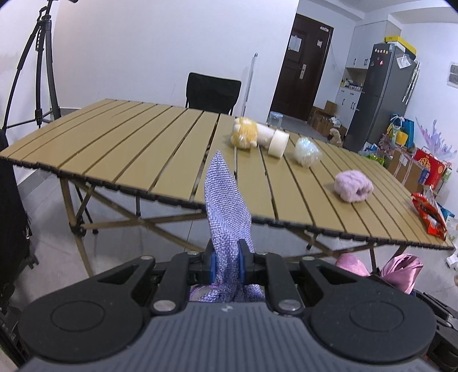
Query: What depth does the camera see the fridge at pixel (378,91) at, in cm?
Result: Roughly 209.7 cm
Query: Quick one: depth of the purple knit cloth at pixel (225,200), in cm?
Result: Roughly 14.8 cm
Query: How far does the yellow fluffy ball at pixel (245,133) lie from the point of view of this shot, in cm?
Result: Roughly 44.9 cm
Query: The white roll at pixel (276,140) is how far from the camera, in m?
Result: Roughly 0.450 m
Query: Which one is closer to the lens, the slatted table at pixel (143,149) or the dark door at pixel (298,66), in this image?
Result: The slatted table
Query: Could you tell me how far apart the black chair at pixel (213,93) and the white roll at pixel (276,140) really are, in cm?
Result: Roughly 106.1 cm
